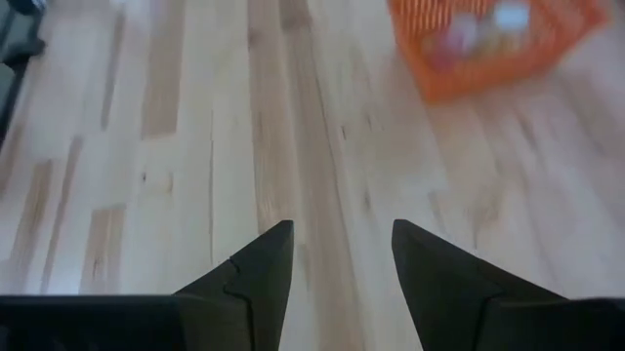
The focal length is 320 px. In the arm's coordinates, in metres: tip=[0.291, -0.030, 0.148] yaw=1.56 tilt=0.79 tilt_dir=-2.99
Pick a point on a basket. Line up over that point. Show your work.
Basket: pixel (564, 19)
Where the gripper would land: (358, 281)
Gap right in the picture: about 0.195 m
Gap up in the picture: about 0.217 m
Picture right, in the arm's axes = (cos(yaw), sin(yaw)) = (cos(1.56), sin(1.56)) = (0.011, 1.000)
Picture up, in the arm's axes = (-sin(yaw), cos(yaw)) = (-1.000, 0.011)
Move = gap right * picture right + gap up * picture up = 0.195 * (0.011, 1.000) + 0.217 * (-1.000, 0.011) = (-0.215, 0.197) m
New position = tip + move = (0.291, -0.030) + (-0.215, 0.197) = (0.076, 0.167) m
Distance to move = sqrt((-0.215)^2 + 0.197^2) = 0.292 m
Lined up before moving (within 0.02 m)? 0.292 >= 0.02, so no
